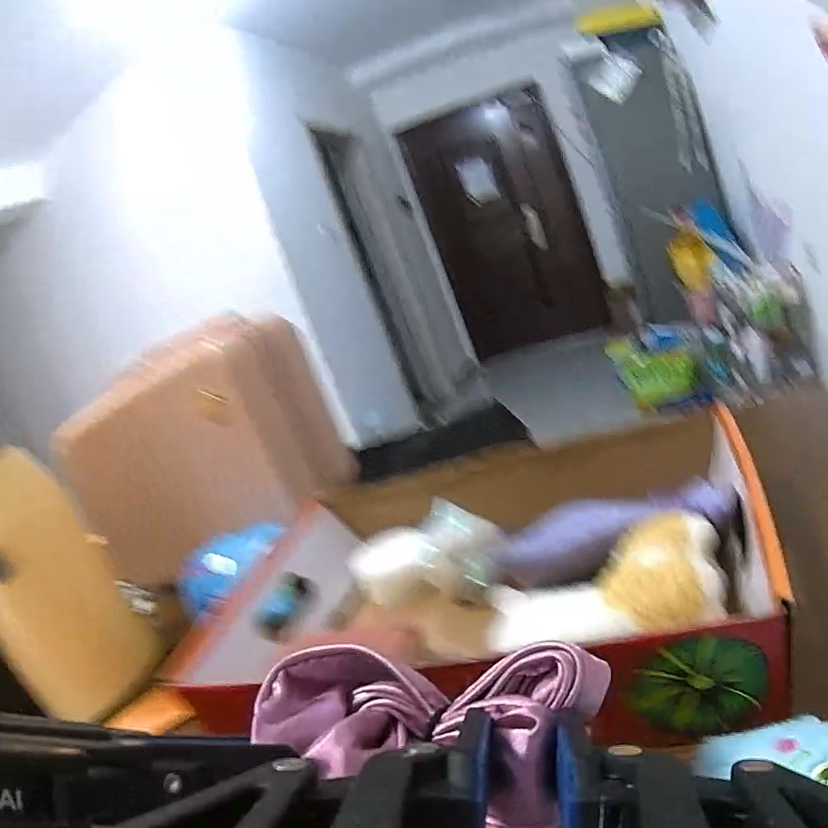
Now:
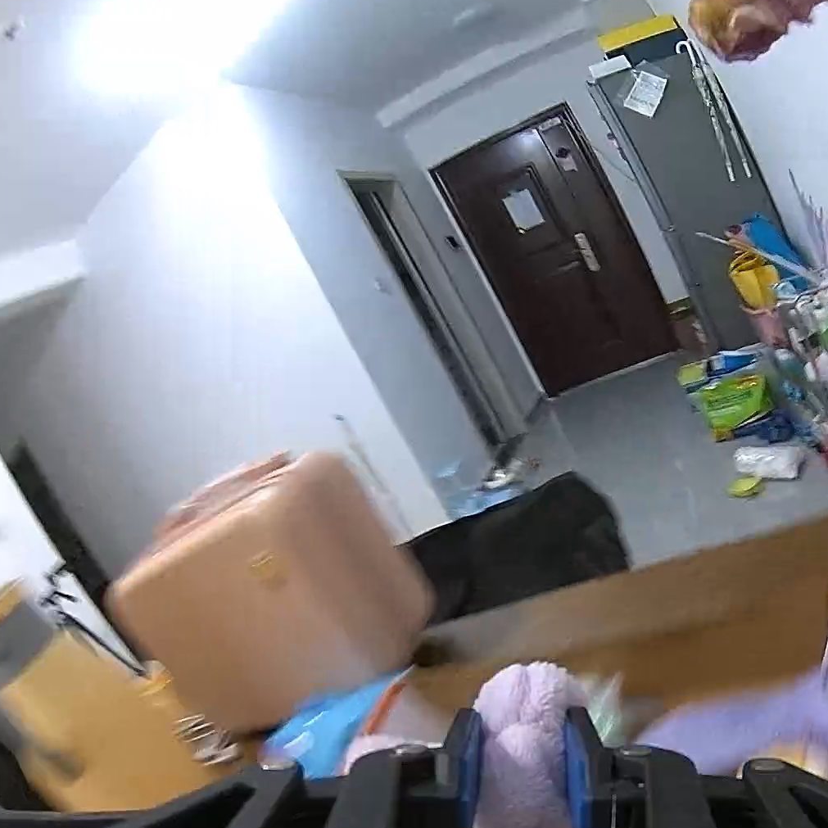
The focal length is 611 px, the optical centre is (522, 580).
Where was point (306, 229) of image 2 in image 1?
[265, 171]
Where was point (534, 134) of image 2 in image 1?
[500, 108]
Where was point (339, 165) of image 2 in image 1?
[305, 114]
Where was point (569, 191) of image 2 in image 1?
[526, 165]
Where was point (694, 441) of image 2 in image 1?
[617, 416]
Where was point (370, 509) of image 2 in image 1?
[313, 381]
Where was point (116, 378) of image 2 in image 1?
[59, 305]
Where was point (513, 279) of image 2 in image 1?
[458, 245]
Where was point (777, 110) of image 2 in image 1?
[738, 104]
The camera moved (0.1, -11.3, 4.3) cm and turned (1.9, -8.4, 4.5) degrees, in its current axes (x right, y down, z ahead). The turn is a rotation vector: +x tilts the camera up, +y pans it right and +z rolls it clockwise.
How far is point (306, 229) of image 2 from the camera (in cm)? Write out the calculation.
In image 1: (265, 171)
Lens distortion: too large to triangulate
Estimated depth ≈ 241.2 cm
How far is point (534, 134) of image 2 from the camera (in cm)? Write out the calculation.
In image 1: (500, 108)
Lens distortion: too large to triangulate
Estimated depth ≈ 356.7 cm
